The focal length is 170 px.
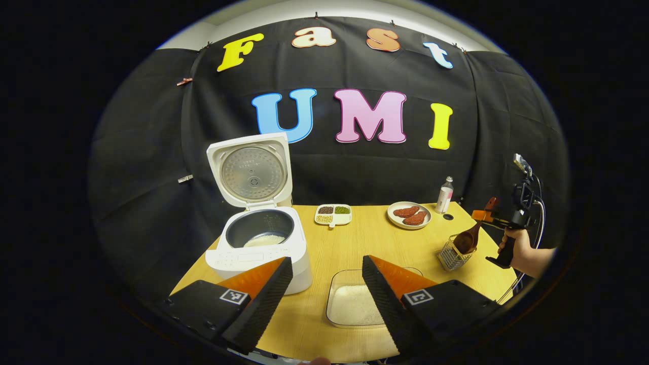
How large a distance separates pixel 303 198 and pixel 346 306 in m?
0.678

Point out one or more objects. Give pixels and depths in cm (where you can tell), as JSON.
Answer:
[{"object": "white rice cooker", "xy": [261, 243]}, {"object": "wooden table", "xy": [370, 243], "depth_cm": 52.9}, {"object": "small bottle", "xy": [444, 193], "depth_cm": 58.4}, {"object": "wire chopstick holder", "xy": [451, 256]}, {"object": "wooden spoon", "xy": [466, 241]}]

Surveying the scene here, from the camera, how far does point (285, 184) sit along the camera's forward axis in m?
0.513

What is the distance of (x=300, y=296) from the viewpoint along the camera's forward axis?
332 millimetres

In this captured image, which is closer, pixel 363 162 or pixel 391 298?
pixel 391 298

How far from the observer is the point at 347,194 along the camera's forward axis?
0.862m

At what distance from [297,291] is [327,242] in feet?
0.843

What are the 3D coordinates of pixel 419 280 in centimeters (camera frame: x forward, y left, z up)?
(8.5, -7.0, -7.9)

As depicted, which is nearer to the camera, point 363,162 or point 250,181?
point 250,181

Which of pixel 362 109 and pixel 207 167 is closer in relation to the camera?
pixel 362 109

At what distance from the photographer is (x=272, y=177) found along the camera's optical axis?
489mm

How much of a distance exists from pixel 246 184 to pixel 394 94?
2.593 feet

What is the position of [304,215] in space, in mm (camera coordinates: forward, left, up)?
(747, 98, -158)

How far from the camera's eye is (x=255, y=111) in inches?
28.32

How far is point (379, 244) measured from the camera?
519 mm

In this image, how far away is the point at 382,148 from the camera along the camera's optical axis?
2.450 feet

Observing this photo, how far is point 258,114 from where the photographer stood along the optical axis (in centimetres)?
72.7

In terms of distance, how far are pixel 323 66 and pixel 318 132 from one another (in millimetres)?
410
